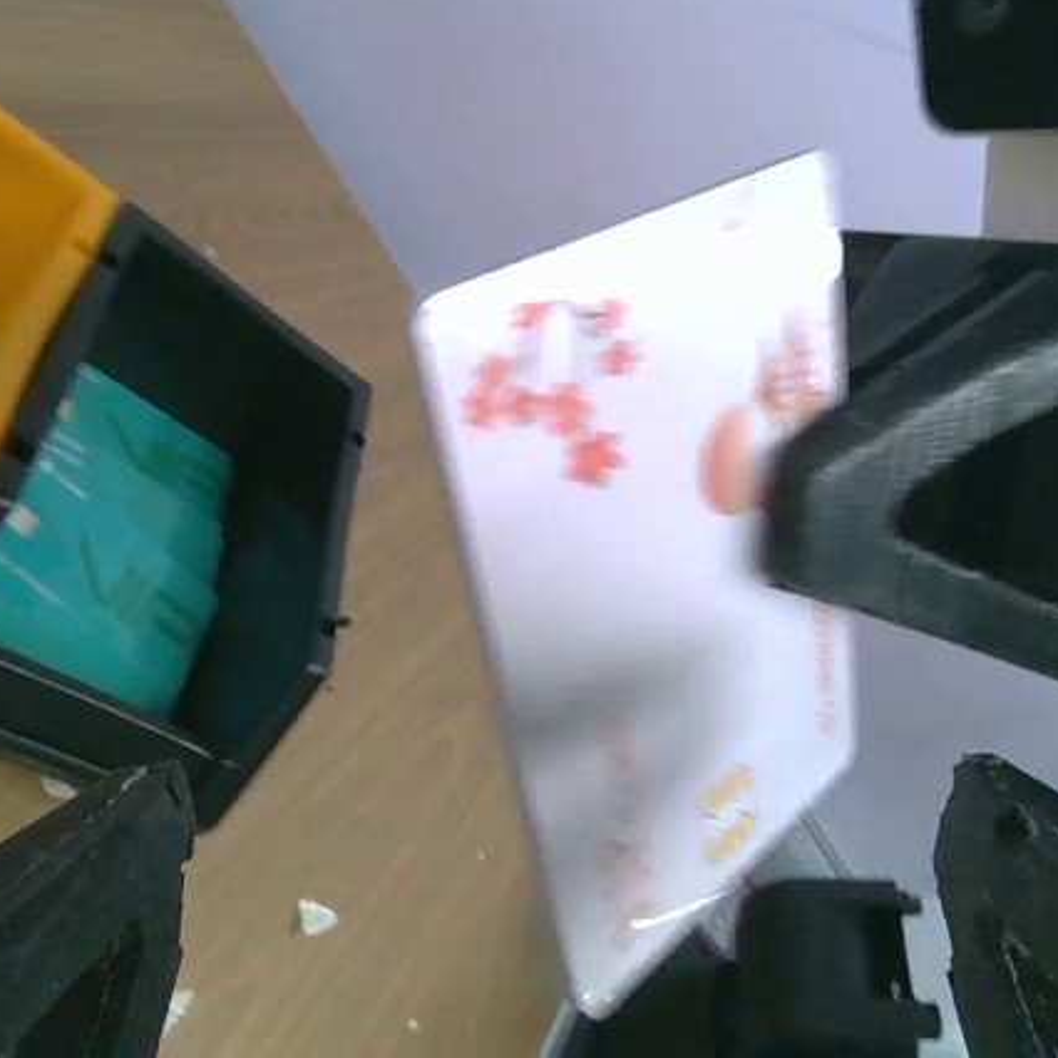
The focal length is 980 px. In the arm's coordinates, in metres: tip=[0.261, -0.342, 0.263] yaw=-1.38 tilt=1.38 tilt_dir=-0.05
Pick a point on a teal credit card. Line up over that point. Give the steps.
Teal credit card: pixel (105, 418)
Spot straight below the gripper: (560, 821)
Error right in the picture ≈ 0.003 m
Error up in the picture ≈ 0.246 m
Picture right, in the arm's axes = (cos(yaw), sin(yaw)) = (cos(-1.38), sin(-1.38)) = (0.190, -0.982)
Picture up, in the arm's axes = (-sin(yaw), cos(yaw)) = (0.982, 0.190)
Move = error right × picture right + error up × picture up = 0.003 × (0.190, -0.982) + 0.246 × (0.982, 0.190) = (0.242, 0.044) m
Target = tip + move = (0.261, -0.342) + (0.242, 0.044) = (0.503, -0.298) m
Length of the move = √(0.242² + 0.044²) = 0.246 m
Lined up already (within 0.02 m)? 0.246 ≥ 0.02, so no
